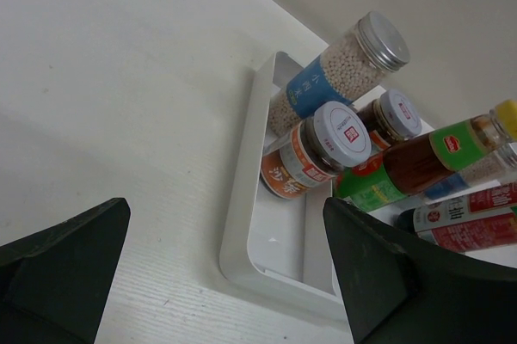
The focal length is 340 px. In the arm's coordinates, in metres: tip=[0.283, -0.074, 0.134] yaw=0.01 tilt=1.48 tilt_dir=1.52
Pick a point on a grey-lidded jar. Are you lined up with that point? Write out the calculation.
Grey-lidded jar: at (371, 52)
Going straight down, the gripper lands at: (129, 271)
Offset right in the picture ~ 0.128 m
Offset up in the picture ~ 0.173 m
Picture right, in the arm's axes = (cos(yaw), sin(yaw)) = (cos(0.01), sin(0.01)) = (1.000, 0.010)
Picture up, in the arm's axes = (-sin(yaw), cos(yaw)) = (-0.010, 1.000)
Move = offset right * picture right + offset up * picture up = 0.128 * (1.000, 0.010) + 0.173 * (-0.010, 1.000) = (0.126, 0.174) m
Target = tip + move = (0.283, -0.074) + (0.126, 0.174) = (0.409, 0.100) m
Distance to move = sqrt(0.126**2 + 0.174**2) = 0.215 m
Lined up (within 0.02 m)? 0.215 >= 0.02, so no
